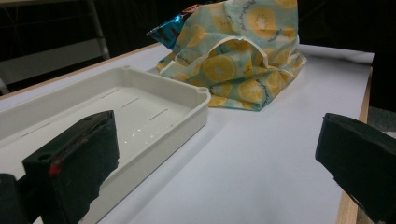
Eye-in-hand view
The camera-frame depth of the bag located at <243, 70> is 11.7 inches.
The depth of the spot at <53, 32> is 57.6 inches.
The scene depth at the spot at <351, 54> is 18.8 inches.
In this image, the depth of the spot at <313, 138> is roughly 9.5 inches.
